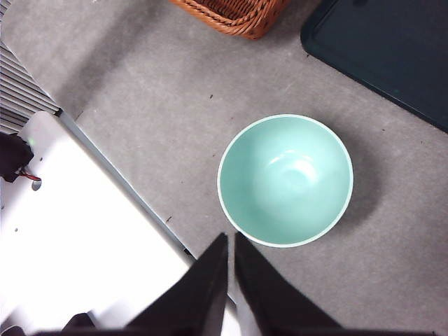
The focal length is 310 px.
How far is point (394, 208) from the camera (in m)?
0.291
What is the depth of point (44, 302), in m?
0.403
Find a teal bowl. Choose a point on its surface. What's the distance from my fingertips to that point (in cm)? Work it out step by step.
Where the fingertips would meet: at (232, 242), depth: about 12.3 cm
Teal bowl: at (283, 178), depth: about 33.4 cm
Ahead = object depth - fingertip depth = 33.4 - 12.3 = 21.1 cm
Right of the fingertips: about 5.7 cm
Down from the fingertips: about -1.7 cm
Straight-line distance = sqrt(ahead^2 + right^2 + down^2) = sqrt(21.1^2 + 5.7^2 + (-1.7)^2) = 21.9 cm
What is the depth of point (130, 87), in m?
0.441
